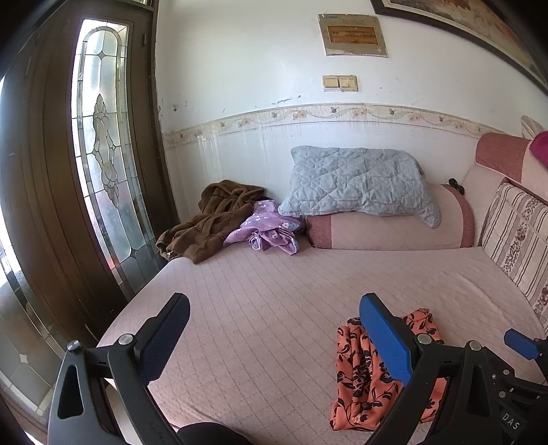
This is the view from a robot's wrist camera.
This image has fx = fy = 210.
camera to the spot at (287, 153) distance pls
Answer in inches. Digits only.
40.0
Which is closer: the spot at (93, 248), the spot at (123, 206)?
spot at (93, 248)
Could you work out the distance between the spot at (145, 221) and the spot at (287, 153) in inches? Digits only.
33.6
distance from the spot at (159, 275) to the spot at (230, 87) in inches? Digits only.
39.2
